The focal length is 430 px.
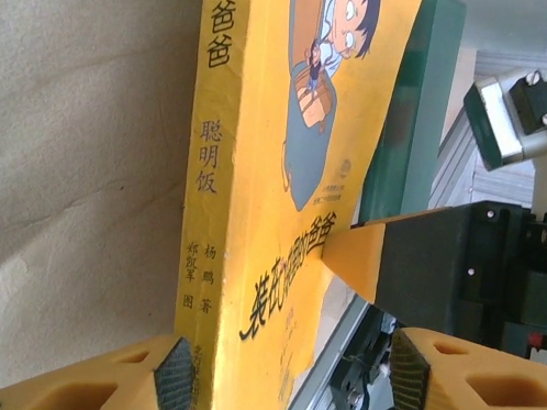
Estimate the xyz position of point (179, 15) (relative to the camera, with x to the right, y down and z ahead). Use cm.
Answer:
(-2.7, -5.5, 12.3)

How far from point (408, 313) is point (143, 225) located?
3.89 inches

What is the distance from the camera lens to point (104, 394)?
0.073 meters

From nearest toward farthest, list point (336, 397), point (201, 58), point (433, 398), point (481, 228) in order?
point (433, 398), point (201, 58), point (481, 228), point (336, 397)

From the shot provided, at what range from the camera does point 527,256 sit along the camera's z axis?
14.6cm

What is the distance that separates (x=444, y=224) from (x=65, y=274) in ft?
0.405

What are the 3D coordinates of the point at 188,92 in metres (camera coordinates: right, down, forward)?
(-0.026, -0.035, 0.134)

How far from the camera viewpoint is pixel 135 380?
7.1 centimetres

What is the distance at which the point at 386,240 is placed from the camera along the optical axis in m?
0.160

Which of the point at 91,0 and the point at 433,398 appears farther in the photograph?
the point at 91,0

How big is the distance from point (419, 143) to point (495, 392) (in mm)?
210

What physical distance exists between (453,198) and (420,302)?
40.7 centimetres

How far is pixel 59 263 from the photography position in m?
0.113

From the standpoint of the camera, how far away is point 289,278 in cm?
14.8

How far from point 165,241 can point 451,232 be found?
3.95 inches

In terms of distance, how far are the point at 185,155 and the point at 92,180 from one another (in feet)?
0.108

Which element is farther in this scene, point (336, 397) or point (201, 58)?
point (336, 397)

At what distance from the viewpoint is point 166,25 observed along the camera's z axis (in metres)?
0.120

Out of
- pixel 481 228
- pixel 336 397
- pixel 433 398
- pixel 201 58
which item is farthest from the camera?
pixel 336 397

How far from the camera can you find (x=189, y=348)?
93mm

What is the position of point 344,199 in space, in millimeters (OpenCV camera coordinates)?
(31, -2, 187)

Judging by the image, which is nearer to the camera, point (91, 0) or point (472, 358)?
point (472, 358)

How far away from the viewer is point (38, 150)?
10.1 centimetres
